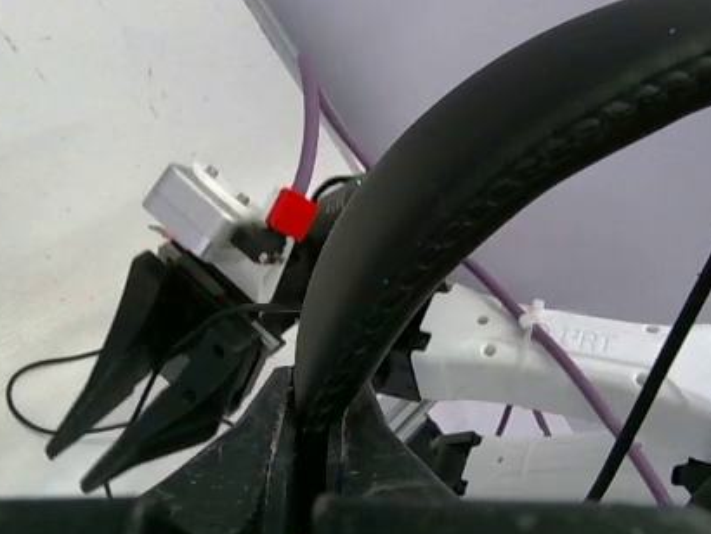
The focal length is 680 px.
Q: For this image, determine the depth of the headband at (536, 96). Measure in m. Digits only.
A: 0.091
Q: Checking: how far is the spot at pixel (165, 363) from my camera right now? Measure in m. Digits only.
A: 0.379
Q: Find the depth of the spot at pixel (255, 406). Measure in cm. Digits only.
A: 11.7
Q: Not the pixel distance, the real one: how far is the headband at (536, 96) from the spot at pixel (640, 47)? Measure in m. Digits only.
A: 0.014
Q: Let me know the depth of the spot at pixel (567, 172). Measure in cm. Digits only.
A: 8.9
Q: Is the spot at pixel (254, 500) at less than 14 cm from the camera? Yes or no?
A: yes
